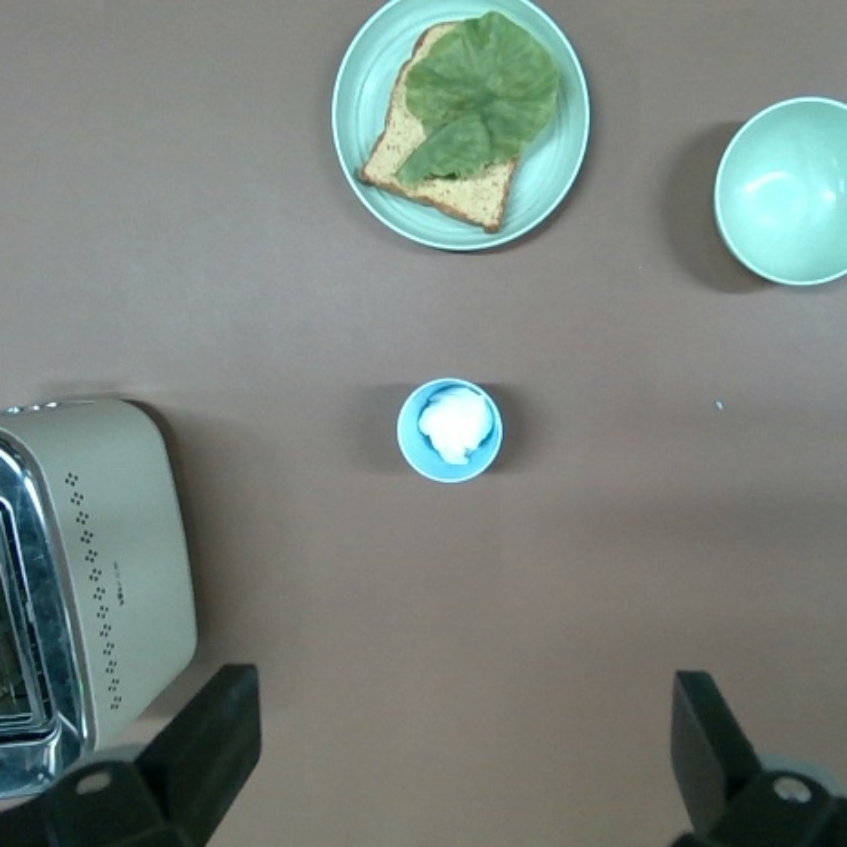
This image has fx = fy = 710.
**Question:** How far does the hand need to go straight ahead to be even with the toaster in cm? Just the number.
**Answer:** 27

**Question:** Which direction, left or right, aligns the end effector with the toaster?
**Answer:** left

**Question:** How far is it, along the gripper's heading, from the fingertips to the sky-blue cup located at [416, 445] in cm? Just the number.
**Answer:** 40

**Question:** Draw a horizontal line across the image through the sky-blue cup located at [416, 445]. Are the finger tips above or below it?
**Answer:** below

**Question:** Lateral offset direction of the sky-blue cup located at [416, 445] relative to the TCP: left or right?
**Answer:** left

